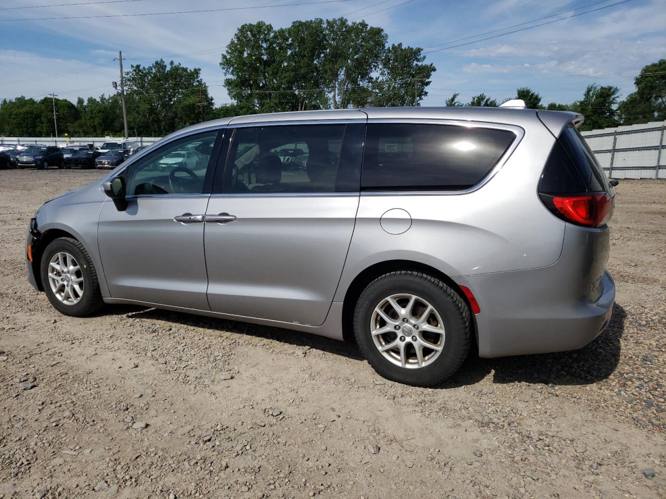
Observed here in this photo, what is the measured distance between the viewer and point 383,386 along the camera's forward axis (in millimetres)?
3490

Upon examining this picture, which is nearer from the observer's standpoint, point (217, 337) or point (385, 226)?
point (385, 226)

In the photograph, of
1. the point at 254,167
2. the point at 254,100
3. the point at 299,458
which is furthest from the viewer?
the point at 254,100

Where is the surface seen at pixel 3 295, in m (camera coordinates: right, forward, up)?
(-3.53, 5.51, -0.49)

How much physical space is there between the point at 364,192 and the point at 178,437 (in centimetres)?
192

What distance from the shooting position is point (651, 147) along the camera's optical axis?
67.1 ft

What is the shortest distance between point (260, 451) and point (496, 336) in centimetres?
158

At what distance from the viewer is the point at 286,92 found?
79.0 metres

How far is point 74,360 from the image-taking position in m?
3.88

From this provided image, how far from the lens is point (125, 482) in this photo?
2.48m

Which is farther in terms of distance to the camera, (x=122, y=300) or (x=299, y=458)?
(x=122, y=300)

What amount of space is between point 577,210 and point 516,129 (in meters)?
0.63

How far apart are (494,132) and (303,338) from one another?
2.29 m

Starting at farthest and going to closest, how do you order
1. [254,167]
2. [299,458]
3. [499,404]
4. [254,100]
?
[254,100], [254,167], [499,404], [299,458]

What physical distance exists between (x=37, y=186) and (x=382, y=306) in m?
21.1

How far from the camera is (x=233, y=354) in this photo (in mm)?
4043

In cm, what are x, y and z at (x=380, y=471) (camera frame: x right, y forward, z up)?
(24, 259, -112)

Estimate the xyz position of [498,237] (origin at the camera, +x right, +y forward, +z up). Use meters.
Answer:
(1.00, 3.09, 0.07)

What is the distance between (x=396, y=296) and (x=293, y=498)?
144cm

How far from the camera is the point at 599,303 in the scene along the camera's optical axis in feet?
10.6

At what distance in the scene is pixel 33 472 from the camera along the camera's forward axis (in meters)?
2.54

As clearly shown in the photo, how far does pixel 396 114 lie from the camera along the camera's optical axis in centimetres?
362
